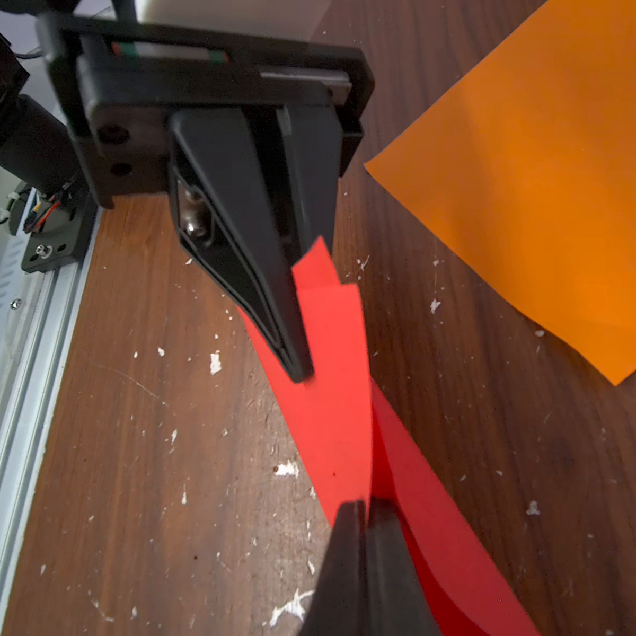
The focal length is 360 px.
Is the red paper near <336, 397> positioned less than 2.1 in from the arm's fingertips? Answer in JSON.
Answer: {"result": true}
